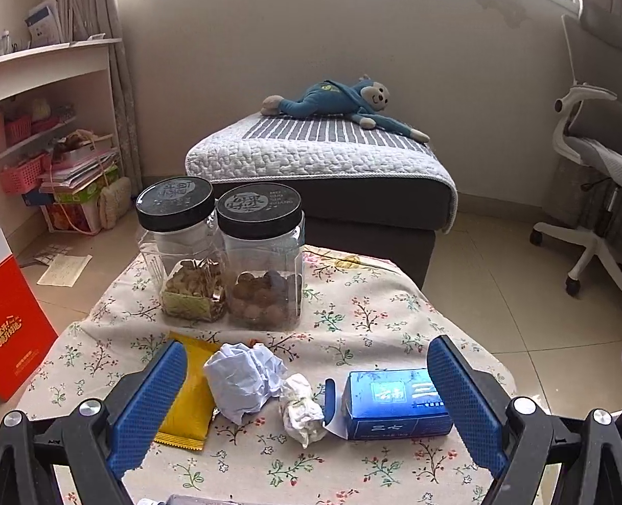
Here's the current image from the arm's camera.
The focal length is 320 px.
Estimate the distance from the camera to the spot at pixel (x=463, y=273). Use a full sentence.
The z-distance from the camera to the spot at pixel (x=463, y=273) is 908 mm.
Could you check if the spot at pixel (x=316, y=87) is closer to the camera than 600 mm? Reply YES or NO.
NO
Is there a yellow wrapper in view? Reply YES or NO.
YES
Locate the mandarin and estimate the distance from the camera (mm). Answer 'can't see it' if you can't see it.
can't see it
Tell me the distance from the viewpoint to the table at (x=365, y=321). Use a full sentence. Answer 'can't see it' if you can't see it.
Relative to the camera, the table at (x=365, y=321) sits at a depth of 393 mm.
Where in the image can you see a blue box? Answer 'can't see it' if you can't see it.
(x=393, y=403)
